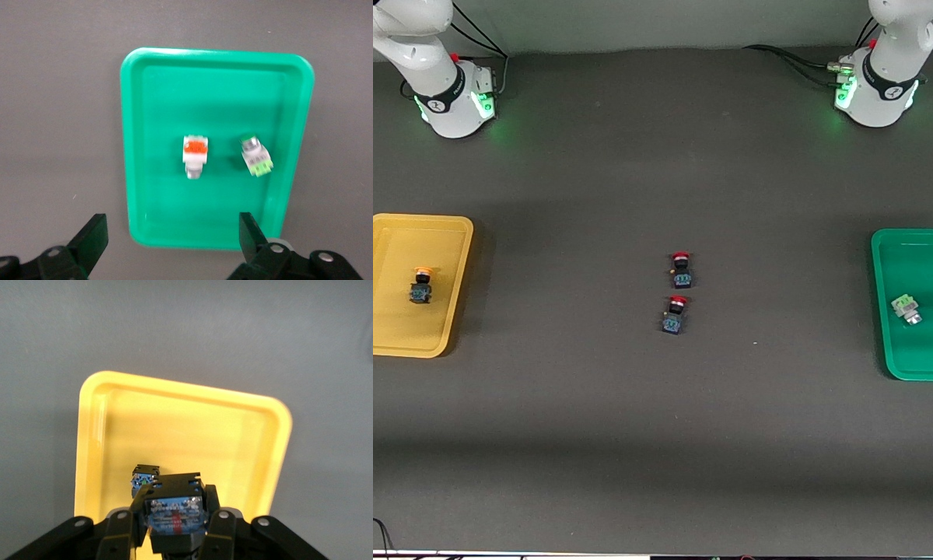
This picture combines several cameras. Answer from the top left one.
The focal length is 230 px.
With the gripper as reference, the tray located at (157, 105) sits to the left.
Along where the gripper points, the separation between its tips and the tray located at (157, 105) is 0.190 metres.
